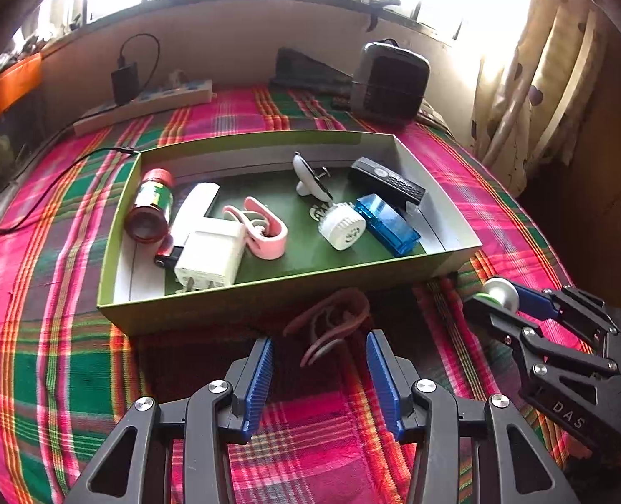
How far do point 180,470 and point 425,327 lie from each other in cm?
16.6

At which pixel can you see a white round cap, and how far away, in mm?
(345, 227), 157 mm

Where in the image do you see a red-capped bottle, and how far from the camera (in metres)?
(151, 204), 0.136 metres

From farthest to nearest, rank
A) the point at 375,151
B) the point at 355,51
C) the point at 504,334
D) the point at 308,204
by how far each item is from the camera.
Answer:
the point at 355,51 → the point at 375,151 → the point at 308,204 → the point at 504,334

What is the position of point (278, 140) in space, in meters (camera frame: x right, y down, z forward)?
(-0.029, -0.098, 0.210)

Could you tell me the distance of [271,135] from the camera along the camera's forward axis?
205 mm

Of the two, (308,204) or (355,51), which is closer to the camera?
(308,204)

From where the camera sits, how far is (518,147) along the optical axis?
42.5cm

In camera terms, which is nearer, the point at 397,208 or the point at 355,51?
the point at 397,208

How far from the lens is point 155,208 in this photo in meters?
0.137

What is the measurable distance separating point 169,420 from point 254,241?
11.5 centimetres

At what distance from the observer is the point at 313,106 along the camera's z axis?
36.9 cm

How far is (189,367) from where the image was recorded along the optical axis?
0.114 metres

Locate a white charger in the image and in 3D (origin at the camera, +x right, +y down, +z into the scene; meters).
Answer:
(209, 254), at (-0.055, 0.001, 0.134)

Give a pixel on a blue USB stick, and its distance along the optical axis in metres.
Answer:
(389,223), 0.179 metres

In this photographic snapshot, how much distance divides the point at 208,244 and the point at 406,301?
0.129 m

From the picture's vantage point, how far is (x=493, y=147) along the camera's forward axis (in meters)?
0.434

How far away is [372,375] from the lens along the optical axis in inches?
3.90

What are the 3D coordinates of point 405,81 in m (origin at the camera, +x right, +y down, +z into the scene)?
(0.137, -0.260, 0.306)

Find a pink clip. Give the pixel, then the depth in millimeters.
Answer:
(358, 310), 134 millimeters

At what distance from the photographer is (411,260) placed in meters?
0.138

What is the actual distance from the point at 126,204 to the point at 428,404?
0.649ft
